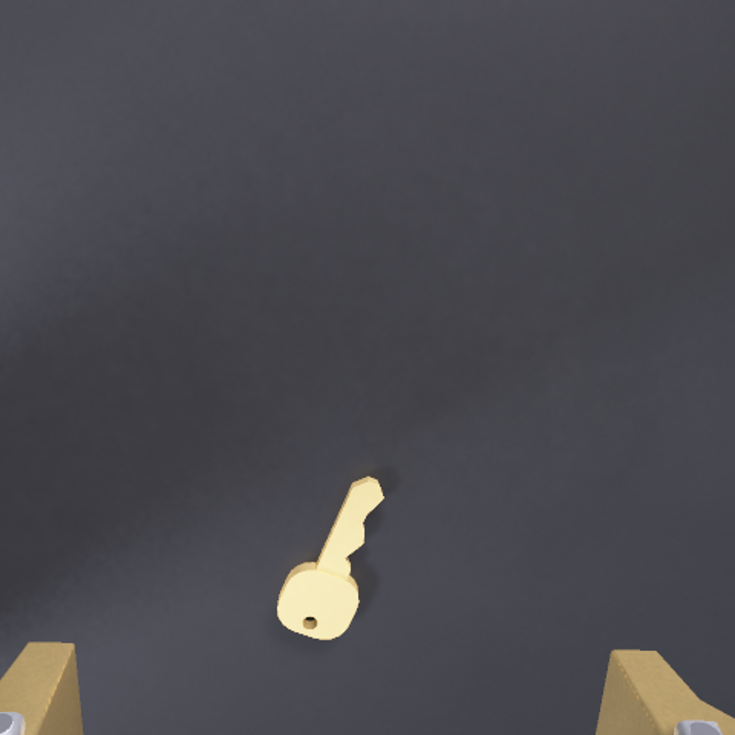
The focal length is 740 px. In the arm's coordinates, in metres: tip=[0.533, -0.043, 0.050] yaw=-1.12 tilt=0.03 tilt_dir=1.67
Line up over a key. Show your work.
Key: pixel (331, 571)
Spot straight below the gripper: (336, 568)
Offset right in the picture ≈ -0.001 m
Offset up in the picture ≈ 0.000 m
Picture right, in the arm's axes = (cos(yaw), sin(yaw)) = (cos(-1.12), sin(-1.12)) = (0.436, -0.900)
Picture up, in the arm's axes = (-sin(yaw), cos(yaw)) = (0.900, 0.436)
Move = offset right × picture right + offset up × picture up = -0.001 × (0.436, -0.900) + 0.000 × (0.900, 0.436) = (0.000, 0.001) m
Goal = tip + move = (0.533, -0.043) + (0.000, 0.001) = (0.533, -0.042) m
Length of the move = √(0.000² + 0.001²) = 0.001 m
Lined up already (within 0.02 m)? 0.001 < 0.02, so yes
